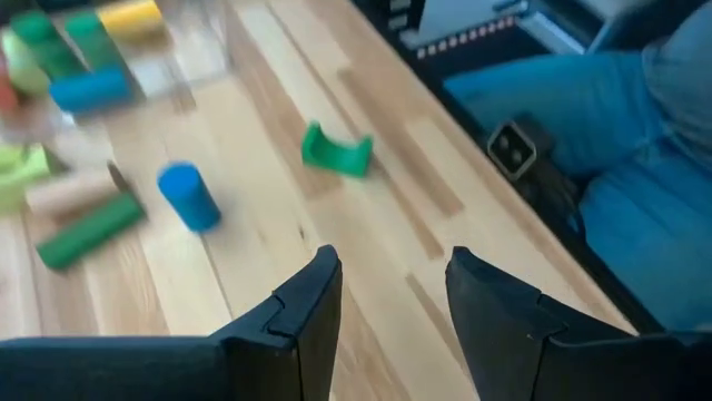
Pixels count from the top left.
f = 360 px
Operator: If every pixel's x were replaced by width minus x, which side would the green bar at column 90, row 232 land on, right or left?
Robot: right
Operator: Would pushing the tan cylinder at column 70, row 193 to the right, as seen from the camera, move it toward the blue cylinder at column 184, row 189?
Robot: yes
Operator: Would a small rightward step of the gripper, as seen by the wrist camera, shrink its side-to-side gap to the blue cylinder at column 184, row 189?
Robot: no
